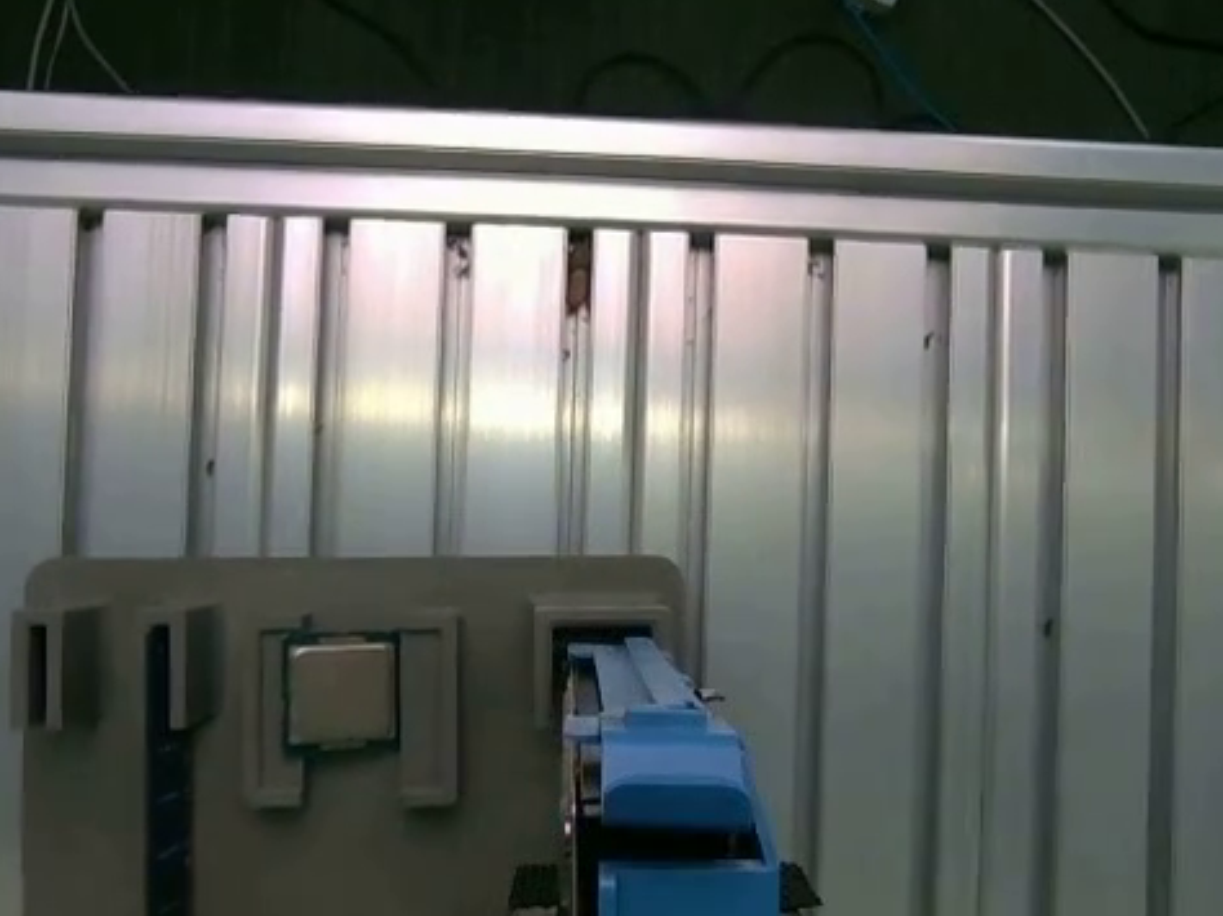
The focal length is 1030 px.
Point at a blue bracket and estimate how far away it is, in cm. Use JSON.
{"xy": [669, 878], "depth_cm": 11.7}
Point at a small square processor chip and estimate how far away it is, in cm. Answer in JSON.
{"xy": [341, 690], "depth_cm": 31.3}
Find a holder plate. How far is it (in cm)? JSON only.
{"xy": [117, 878], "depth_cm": 31.5}
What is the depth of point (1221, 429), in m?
0.34
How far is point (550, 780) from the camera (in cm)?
32.1
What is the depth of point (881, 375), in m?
0.34
